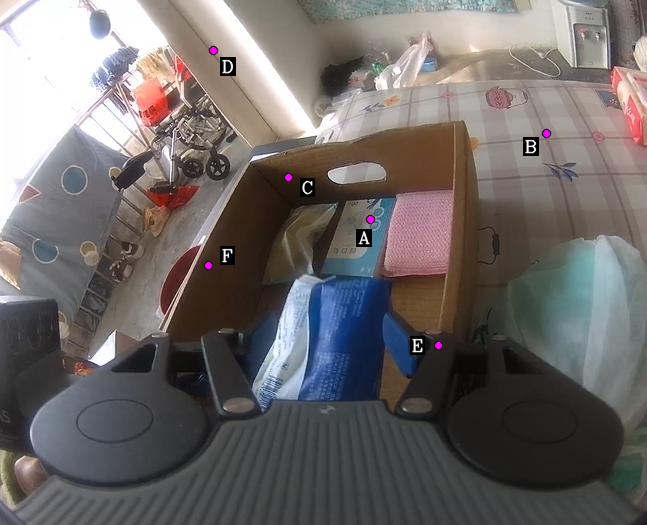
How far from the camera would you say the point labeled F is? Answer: About 0.345 m.
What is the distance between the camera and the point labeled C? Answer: About 0.419 m.
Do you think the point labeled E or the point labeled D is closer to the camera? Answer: The point labeled E.
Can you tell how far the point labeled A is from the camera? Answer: About 0.376 m.
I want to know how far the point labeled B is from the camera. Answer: About 0.336 m.
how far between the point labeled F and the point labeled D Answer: About 1.485 m.
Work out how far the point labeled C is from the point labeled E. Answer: About 0.368 m.
